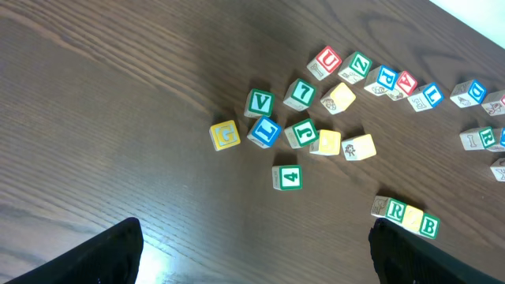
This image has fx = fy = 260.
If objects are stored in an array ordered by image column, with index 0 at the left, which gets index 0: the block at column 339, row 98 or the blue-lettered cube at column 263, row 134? The blue-lettered cube.
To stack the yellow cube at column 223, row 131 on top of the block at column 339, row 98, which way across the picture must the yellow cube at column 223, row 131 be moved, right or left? Right.
